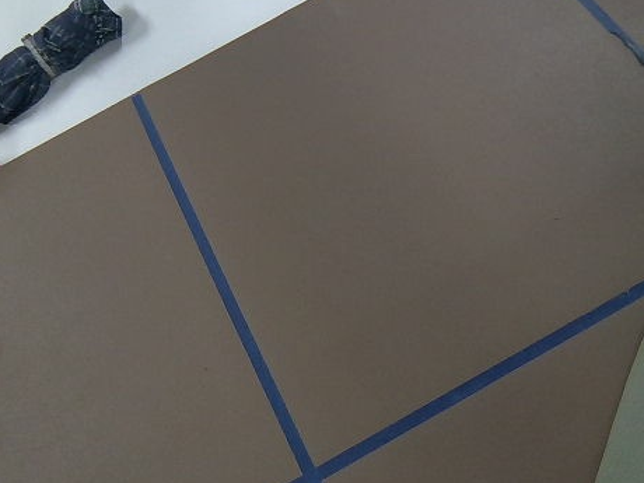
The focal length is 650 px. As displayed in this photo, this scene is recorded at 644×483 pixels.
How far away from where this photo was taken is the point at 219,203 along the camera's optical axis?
0.575 m

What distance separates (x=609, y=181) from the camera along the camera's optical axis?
507 mm

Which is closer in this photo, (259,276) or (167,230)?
(259,276)

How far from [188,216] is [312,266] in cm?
12.5

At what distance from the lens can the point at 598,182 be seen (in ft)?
1.668

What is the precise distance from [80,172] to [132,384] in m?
0.214

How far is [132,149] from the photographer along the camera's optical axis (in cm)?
61.7

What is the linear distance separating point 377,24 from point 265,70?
114mm

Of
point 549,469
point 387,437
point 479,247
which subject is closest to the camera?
point 549,469

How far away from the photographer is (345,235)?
1.762 feet

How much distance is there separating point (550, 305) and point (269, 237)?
0.764 feet

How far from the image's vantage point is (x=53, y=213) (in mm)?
607

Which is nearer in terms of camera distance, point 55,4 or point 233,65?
point 233,65

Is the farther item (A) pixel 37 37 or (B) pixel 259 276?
(A) pixel 37 37

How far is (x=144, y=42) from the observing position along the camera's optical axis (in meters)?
0.800

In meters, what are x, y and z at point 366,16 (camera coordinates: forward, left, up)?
(0.621, -0.042, 0.214)

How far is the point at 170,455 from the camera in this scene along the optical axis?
49.5 centimetres

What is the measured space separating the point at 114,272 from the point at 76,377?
0.092 meters

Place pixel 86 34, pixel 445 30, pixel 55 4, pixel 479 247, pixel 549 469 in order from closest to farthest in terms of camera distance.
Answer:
1. pixel 549 469
2. pixel 479 247
3. pixel 445 30
4. pixel 86 34
5. pixel 55 4

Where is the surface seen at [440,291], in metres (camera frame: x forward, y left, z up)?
(0.501, -0.092, -0.039)

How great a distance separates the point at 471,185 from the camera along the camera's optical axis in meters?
0.530

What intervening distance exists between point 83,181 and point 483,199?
363 mm

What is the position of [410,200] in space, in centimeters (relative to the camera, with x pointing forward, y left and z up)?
(53.7, -7.4, 3.4)
